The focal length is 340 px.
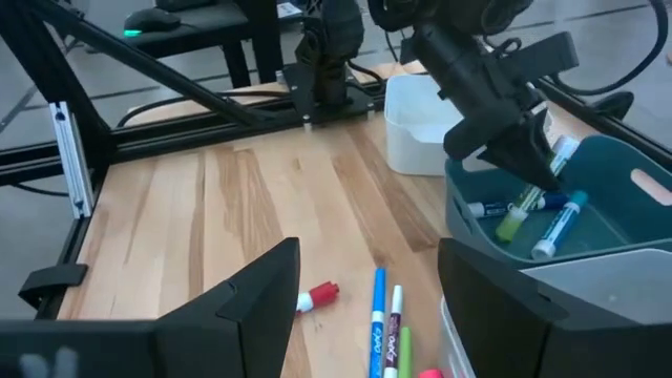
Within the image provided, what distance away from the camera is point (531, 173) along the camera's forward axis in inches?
12.56

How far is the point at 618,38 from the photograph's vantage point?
285.5 cm

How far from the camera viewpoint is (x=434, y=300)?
0.323 meters

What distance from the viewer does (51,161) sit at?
487 millimetres

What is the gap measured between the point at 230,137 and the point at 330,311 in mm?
331

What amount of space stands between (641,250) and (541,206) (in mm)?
137

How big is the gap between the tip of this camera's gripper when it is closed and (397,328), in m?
0.217

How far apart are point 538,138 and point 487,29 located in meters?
0.110

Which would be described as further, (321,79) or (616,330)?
(321,79)

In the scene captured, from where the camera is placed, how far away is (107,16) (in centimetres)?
80.4

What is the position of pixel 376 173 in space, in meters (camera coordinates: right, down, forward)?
(0.053, -0.023, 0.461)

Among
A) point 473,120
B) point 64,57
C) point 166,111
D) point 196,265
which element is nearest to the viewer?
point 473,120

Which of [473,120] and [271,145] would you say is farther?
[271,145]

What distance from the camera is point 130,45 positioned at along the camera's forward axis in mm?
429

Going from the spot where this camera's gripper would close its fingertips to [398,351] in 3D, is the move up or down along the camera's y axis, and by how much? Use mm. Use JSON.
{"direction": "down", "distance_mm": 116}

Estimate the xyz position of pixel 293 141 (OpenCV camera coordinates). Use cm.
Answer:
(-6.7, -7.6, 52.4)

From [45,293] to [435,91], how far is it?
1.738 feet

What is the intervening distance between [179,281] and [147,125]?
1.019 feet

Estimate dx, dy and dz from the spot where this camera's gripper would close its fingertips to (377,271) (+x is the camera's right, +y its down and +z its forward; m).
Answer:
(0.030, 0.061, 0.229)

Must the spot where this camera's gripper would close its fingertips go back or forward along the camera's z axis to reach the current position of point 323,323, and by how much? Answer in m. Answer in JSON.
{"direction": "forward", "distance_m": 0.202}

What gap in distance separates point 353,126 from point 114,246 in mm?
364

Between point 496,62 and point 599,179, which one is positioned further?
point 599,179

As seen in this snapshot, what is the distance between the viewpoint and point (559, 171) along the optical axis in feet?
1.256

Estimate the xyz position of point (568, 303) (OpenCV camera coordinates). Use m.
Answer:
(0.044, 0.021, 0.064)

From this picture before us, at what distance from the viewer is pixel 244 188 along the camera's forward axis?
1.485 feet

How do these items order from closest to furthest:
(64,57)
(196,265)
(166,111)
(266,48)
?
(196,265) < (64,57) < (166,111) < (266,48)

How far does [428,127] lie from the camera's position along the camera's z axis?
523mm
